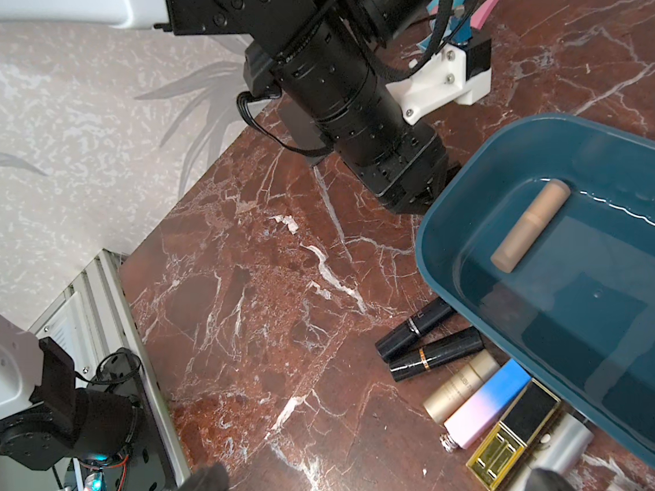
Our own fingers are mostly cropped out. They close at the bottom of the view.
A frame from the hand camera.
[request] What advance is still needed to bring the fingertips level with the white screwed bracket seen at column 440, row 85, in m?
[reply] 0.284
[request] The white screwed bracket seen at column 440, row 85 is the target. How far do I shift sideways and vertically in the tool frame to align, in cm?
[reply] right by 5.4 / up by 6.6
